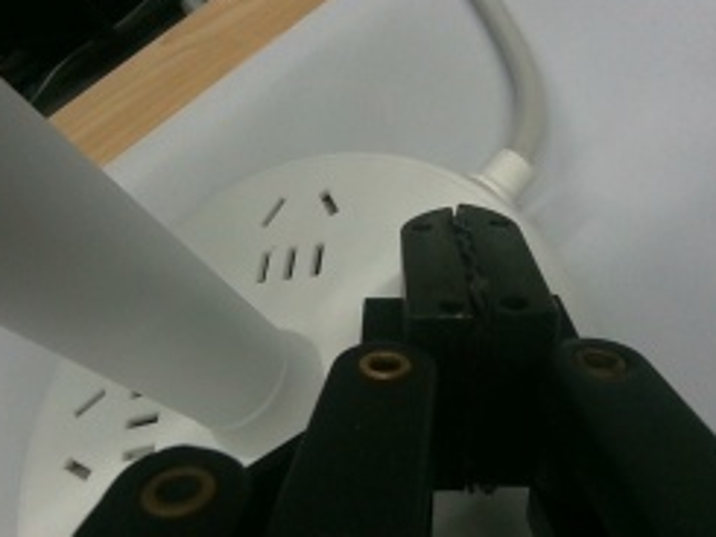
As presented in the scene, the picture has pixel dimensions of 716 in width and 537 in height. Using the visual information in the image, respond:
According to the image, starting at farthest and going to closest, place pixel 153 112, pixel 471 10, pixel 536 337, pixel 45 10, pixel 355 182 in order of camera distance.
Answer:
1. pixel 45 10
2. pixel 153 112
3. pixel 471 10
4. pixel 355 182
5. pixel 536 337

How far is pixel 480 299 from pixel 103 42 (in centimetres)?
175.0

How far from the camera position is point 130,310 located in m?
0.083

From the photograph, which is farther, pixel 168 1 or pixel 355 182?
pixel 168 1

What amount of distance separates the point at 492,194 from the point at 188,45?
0.226 m

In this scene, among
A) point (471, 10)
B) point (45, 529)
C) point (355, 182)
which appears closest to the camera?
point (45, 529)

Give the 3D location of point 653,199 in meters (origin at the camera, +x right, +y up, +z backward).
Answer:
(0.068, 0.016, -0.141)

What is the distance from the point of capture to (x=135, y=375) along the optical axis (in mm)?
92

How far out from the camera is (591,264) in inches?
5.50

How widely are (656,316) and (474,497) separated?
65 millimetres

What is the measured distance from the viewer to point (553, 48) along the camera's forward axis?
6.95 inches

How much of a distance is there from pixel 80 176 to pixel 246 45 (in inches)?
8.69

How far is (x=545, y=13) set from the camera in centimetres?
18.5

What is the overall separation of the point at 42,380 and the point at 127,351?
12.6 centimetres

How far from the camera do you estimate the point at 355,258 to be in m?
0.129

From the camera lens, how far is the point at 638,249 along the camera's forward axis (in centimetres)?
13.7

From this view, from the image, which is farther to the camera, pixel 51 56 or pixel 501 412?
pixel 51 56

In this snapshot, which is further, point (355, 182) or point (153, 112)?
point (153, 112)

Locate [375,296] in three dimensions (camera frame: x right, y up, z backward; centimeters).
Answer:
(0.3, -0.5, -12.0)

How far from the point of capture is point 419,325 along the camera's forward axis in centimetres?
7.6

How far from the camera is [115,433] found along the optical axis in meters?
0.128

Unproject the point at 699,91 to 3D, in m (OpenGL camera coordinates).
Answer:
(0.085, 0.044, -0.150)

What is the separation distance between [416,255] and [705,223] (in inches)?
3.15
